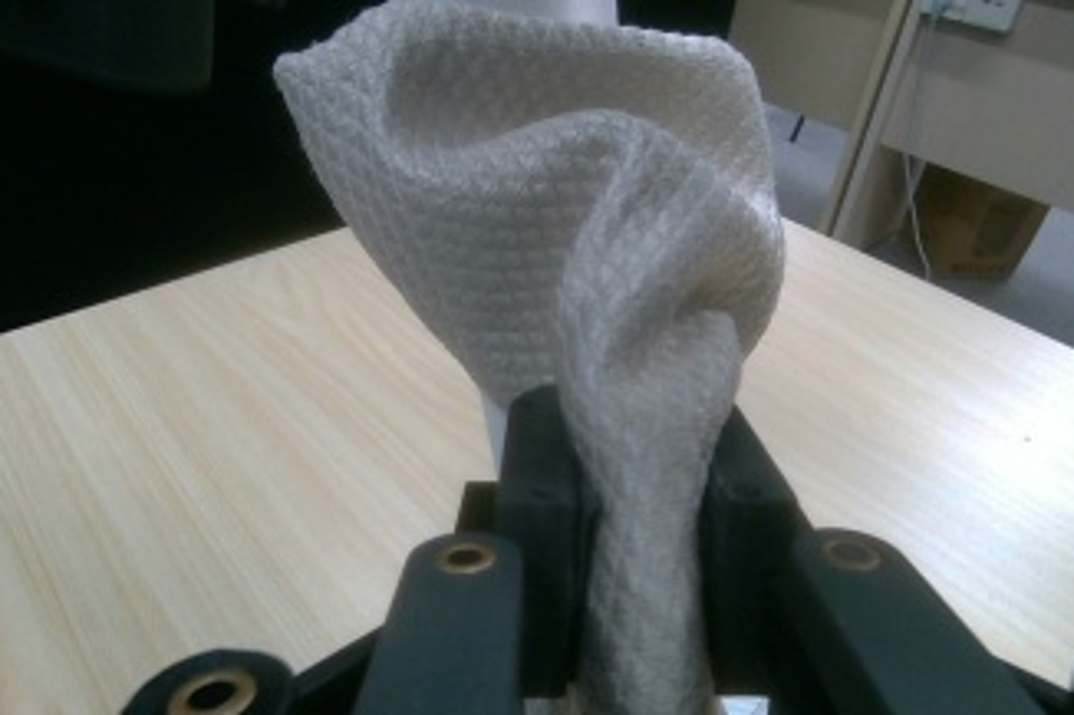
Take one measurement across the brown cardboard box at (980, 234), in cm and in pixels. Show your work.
Real size ≈ 26.6 cm
Edge pixels: (919, 214), (1025, 250)
Size in the image = √((1025 - 919)² + (250 - 214)²) = 112 px
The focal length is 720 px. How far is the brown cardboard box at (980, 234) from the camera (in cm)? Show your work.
Depth = focal length · real size / size in the image = 720 · 26.6 / 112 = 171.0 cm
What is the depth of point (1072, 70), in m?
1.28
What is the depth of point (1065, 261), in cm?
190.4
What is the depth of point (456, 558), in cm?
7.2
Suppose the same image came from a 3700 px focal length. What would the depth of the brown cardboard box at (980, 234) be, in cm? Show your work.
Depth = focal length · real size / size in the image = 3700 · 26.6 / 112 = 878.8 cm
